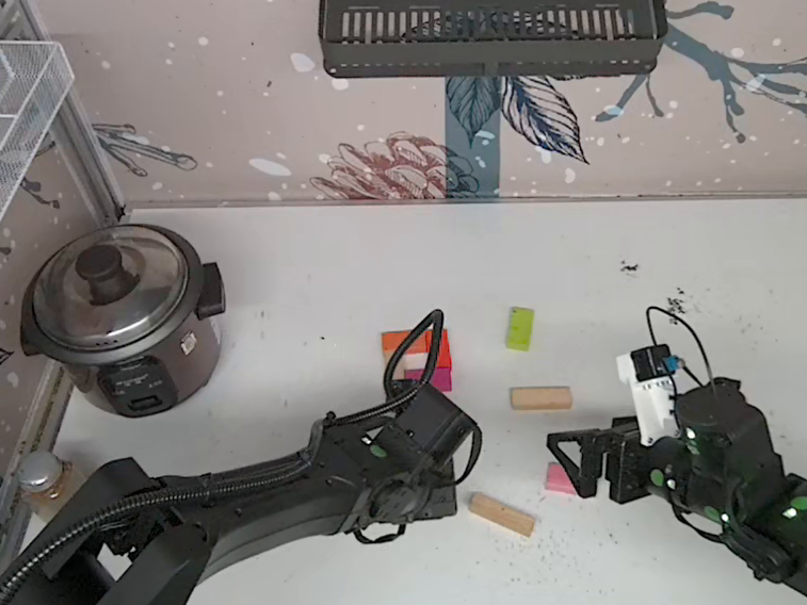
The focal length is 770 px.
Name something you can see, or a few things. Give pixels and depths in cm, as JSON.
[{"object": "glass spice jar", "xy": [38, 470], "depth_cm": 84.0}, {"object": "green block", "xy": [520, 322], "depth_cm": 109.0}]
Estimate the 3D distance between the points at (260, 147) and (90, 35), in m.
0.277
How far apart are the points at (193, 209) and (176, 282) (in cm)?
36.7
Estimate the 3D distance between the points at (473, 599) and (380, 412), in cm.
28.7
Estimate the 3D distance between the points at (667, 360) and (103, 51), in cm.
85.7
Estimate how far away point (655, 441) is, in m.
0.742
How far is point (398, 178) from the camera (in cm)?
124.9
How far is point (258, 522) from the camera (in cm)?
52.1
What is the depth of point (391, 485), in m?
0.647
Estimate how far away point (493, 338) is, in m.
1.065
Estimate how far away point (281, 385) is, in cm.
102.9
